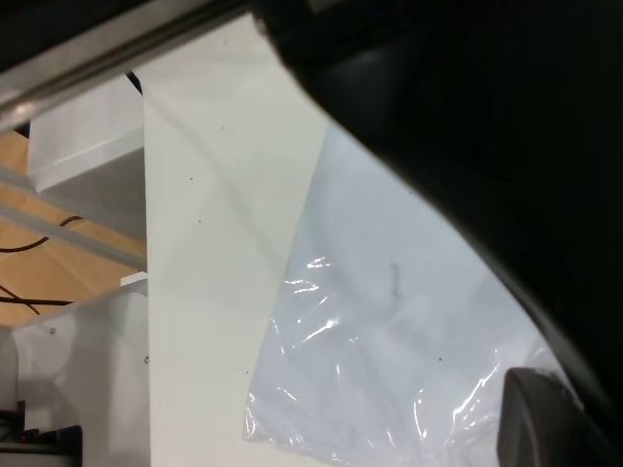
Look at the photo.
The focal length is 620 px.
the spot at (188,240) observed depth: 13.9 in
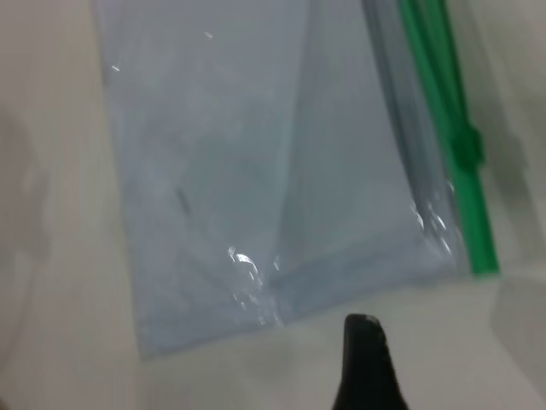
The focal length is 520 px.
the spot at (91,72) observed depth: 14.2 in
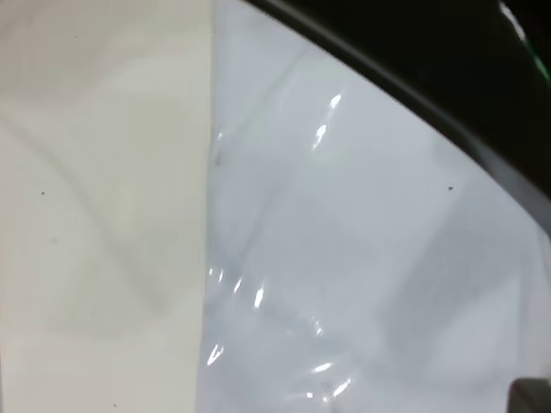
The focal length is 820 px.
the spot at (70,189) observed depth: 15.4 in
